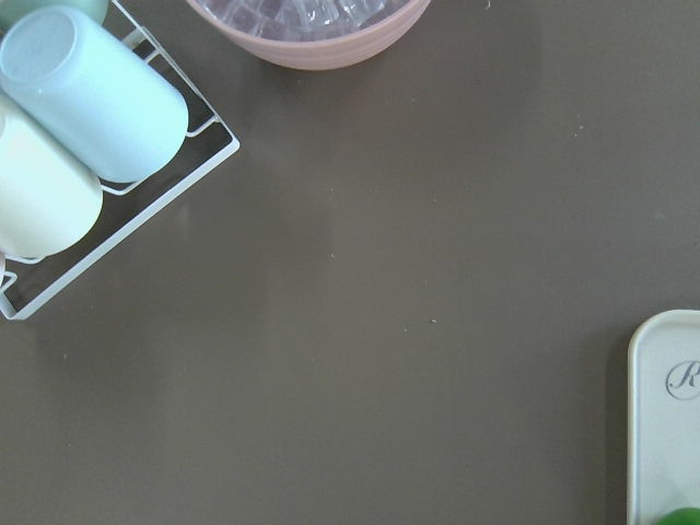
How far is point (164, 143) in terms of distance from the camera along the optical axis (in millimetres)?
302

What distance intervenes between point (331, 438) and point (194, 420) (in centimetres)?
10.4

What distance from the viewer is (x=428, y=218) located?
384 millimetres

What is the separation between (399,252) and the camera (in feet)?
1.25

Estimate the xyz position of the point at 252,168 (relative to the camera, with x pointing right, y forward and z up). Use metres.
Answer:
(-0.077, 0.400, 0.076)

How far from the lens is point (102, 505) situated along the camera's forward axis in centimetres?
37.8

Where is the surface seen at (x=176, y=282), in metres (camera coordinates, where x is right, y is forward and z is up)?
(-0.134, 0.394, -0.013)

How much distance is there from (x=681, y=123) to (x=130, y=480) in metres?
0.49

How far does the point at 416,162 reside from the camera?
39.0cm

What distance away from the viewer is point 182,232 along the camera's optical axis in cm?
39.8

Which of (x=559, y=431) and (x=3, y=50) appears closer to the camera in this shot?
(x=3, y=50)

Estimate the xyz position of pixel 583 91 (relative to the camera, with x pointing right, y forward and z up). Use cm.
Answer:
(17.7, 38.7, 13.3)

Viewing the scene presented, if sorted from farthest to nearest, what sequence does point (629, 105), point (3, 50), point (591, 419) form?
point (629, 105) > point (591, 419) > point (3, 50)

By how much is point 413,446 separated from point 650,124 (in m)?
0.30

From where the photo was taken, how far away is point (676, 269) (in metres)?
0.36

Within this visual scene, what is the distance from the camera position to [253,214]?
0.40 m

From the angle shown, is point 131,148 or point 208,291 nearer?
point 131,148

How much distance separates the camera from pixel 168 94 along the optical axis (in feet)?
0.99

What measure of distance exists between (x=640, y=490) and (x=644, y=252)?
166mm

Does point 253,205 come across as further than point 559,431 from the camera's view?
Yes

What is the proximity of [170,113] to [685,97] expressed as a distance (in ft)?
1.21

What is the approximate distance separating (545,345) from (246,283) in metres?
0.23

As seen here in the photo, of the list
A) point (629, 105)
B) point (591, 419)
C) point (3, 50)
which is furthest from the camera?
point (629, 105)
